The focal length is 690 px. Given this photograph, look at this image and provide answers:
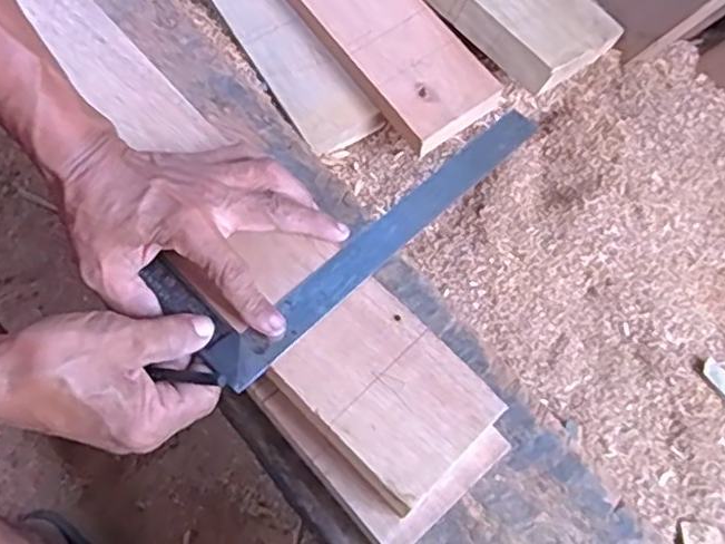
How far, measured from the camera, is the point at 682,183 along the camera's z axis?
0.77m

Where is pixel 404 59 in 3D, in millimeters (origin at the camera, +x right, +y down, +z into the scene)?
(44, -221, 721)

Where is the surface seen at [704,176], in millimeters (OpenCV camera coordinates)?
(390, -109, 786)

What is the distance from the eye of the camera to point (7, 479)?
1037mm

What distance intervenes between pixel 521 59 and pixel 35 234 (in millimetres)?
906

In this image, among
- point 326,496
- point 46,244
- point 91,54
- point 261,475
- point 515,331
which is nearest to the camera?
point 326,496

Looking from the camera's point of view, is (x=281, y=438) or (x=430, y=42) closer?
(x=281, y=438)

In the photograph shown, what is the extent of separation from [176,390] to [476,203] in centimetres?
43.0

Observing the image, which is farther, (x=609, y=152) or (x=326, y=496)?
(x=609, y=152)

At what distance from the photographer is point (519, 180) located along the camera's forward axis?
2.478 ft

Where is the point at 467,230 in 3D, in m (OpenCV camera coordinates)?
(0.110, -0.044, 0.727)

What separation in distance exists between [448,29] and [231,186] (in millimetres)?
399

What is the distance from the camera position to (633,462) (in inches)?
27.80

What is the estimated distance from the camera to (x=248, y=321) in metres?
0.43

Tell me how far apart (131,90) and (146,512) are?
739 mm

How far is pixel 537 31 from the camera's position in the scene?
28.34 inches

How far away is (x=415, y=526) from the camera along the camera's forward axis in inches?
17.04

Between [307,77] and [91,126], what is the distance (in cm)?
37.3

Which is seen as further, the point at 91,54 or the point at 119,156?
the point at 91,54

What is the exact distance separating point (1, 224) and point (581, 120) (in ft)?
3.23

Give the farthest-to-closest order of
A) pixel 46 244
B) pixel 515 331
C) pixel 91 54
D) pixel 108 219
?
pixel 46 244 → pixel 515 331 → pixel 91 54 → pixel 108 219

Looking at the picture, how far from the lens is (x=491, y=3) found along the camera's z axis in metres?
0.72

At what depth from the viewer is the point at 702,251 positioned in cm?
77.8
